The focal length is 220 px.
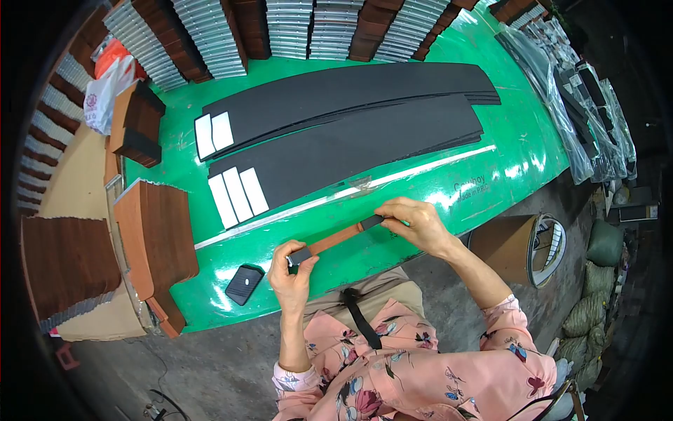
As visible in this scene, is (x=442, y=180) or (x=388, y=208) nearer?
(x=388, y=208)

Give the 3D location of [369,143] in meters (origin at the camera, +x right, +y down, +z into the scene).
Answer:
(0.037, -0.112, 0.340)

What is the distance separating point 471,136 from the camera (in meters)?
0.40

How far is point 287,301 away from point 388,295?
0.861ft

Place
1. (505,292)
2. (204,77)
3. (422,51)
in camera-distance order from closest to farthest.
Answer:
(505,292)
(204,77)
(422,51)

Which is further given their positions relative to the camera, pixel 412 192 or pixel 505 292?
pixel 412 192

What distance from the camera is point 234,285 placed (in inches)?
12.10

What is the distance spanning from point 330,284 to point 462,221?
0.29 meters

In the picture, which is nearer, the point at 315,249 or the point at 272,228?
the point at 315,249

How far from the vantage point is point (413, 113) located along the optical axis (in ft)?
1.15

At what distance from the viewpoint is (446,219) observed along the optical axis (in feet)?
1.31

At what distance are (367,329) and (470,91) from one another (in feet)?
1.95

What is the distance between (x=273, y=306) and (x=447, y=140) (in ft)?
1.50

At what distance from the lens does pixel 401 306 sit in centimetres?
43.5

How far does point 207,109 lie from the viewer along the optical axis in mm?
318

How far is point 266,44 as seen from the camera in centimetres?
31.3

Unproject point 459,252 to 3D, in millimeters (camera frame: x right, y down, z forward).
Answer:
(165, 60, 280)

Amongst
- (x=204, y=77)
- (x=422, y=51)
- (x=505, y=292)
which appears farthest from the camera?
(x=422, y=51)

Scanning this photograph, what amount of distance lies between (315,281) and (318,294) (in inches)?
1.03

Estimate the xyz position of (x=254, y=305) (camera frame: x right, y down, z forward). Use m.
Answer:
(-0.161, 0.164, 0.325)

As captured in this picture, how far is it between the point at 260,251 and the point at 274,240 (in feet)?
0.10

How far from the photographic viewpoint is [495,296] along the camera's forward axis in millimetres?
272

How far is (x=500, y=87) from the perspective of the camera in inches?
18.01
